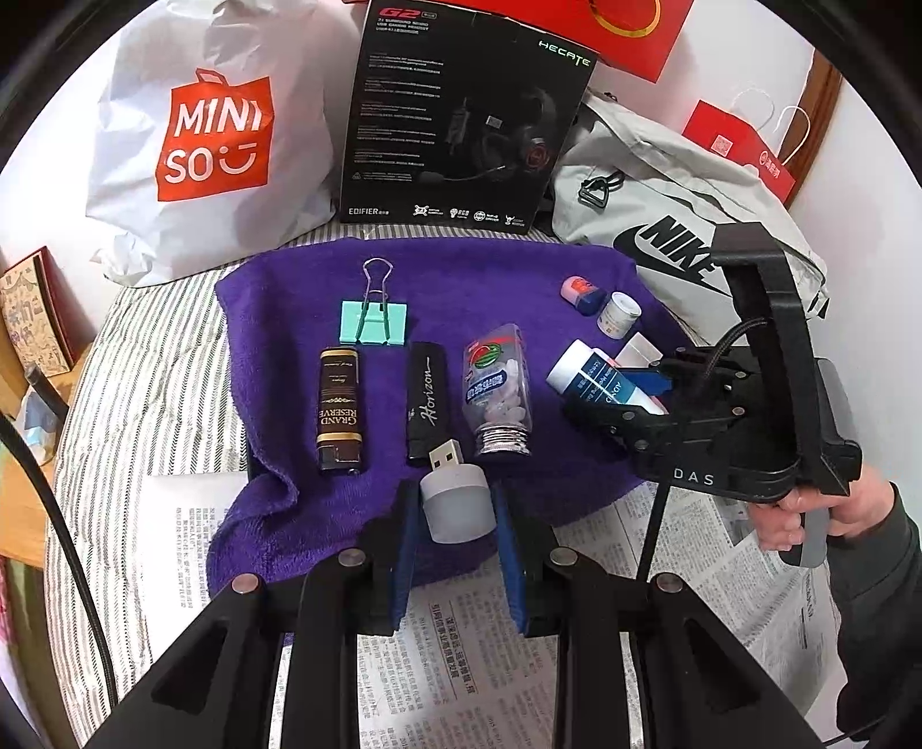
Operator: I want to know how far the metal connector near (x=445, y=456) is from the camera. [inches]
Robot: Estimated at 5.4 inches.
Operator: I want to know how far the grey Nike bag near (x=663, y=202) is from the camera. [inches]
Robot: Estimated at 11.4 inches.
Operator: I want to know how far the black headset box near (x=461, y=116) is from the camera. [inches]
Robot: Estimated at 9.4 inches.
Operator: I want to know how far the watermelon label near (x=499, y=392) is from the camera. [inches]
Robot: Estimated at 7.0 inches.
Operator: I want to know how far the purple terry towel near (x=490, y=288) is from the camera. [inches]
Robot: Estimated at 11.0 inches.
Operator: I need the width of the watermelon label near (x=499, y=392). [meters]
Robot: I'd estimate 0.036 meters.
